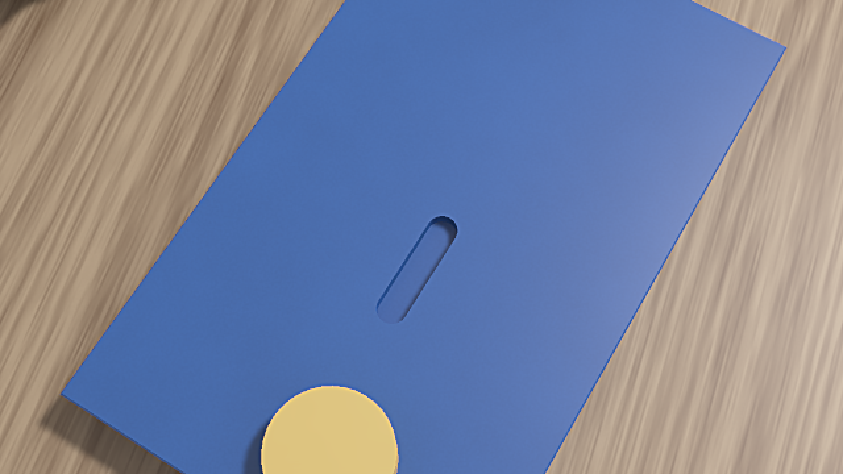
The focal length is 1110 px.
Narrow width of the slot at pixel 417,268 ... 0.009 metres
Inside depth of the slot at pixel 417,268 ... 0.004 metres
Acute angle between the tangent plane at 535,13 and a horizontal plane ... 0 degrees
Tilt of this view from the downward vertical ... 20 degrees
